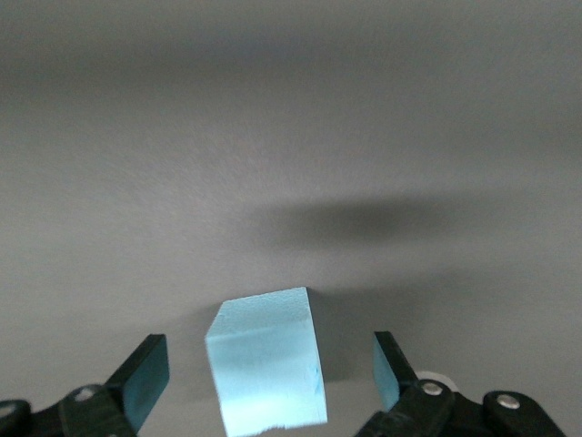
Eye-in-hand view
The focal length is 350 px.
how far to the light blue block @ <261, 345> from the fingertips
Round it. about 3 centimeters
